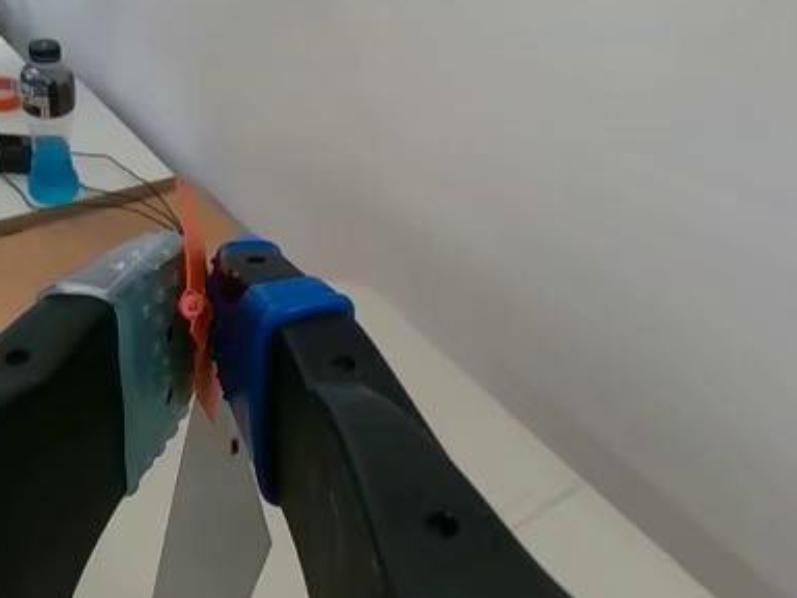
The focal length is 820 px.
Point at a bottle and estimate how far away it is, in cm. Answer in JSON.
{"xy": [48, 88], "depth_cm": 101.3}
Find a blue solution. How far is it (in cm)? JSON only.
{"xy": [52, 181], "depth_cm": 111.2}
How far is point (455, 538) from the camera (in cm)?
6.4
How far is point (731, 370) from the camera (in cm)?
59.9
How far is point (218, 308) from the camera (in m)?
0.123
